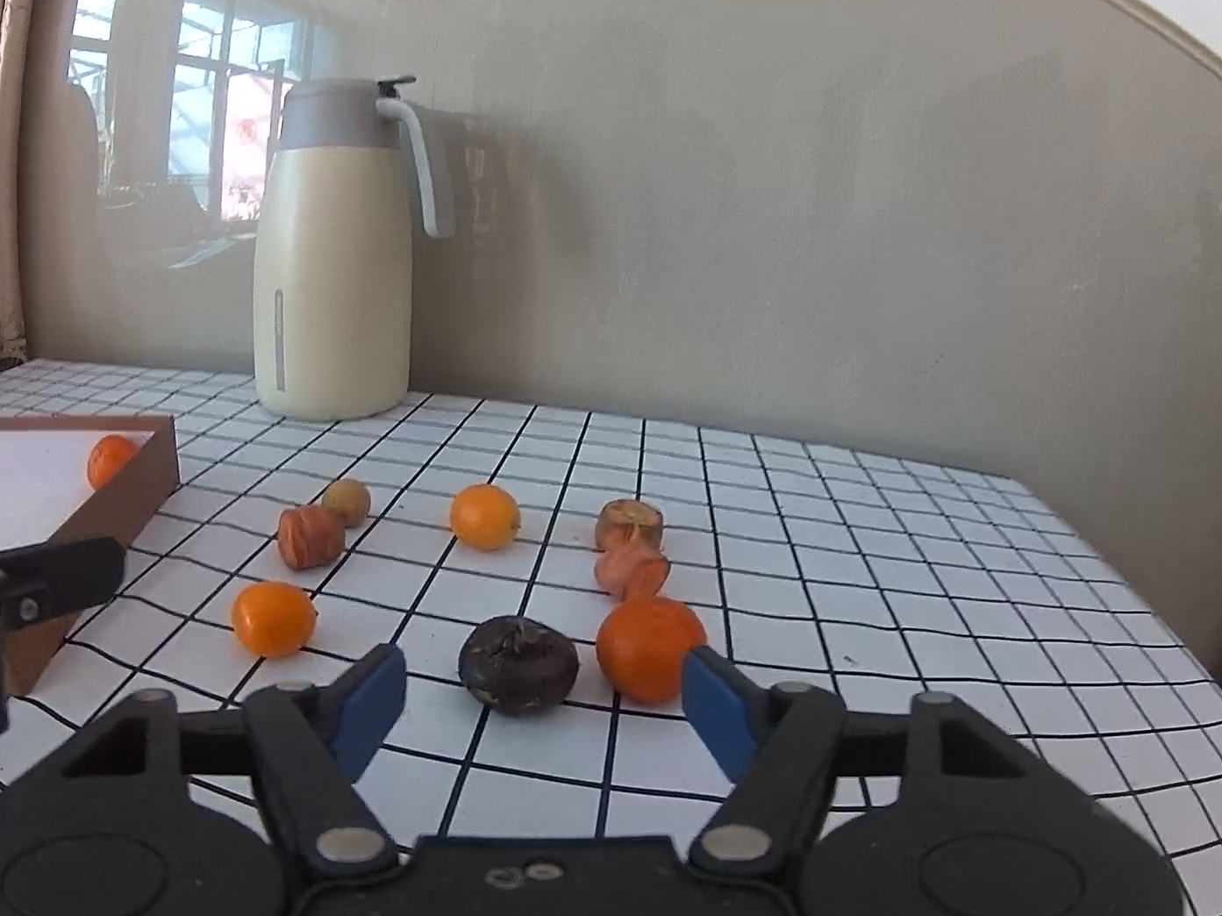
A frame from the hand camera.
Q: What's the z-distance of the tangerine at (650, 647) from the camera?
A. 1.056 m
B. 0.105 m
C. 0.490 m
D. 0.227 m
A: D
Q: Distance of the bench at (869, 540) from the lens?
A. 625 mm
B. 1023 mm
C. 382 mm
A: C
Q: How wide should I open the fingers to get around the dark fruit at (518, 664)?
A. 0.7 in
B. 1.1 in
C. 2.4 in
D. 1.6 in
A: D
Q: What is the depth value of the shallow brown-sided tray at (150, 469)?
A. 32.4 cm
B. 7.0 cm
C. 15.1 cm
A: A
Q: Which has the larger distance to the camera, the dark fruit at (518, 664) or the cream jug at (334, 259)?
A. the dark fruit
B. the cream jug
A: B
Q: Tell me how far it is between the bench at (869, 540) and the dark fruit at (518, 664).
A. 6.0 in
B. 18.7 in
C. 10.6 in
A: C
